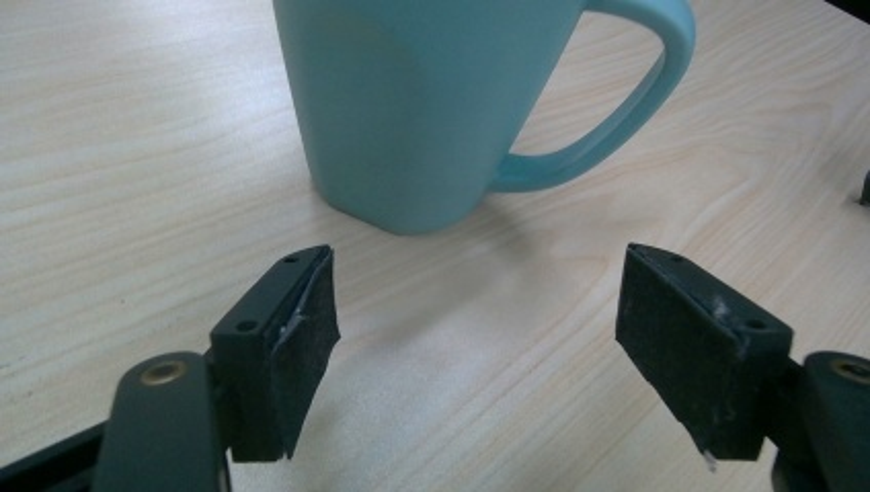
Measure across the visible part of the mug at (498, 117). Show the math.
Physical span ≈ 10.1 cm
Edges: (298, 117), (649, 117)
Apparent span = 649 - 298 = 351 px
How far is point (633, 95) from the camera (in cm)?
12.6
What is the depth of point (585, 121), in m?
0.227
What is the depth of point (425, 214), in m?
0.153
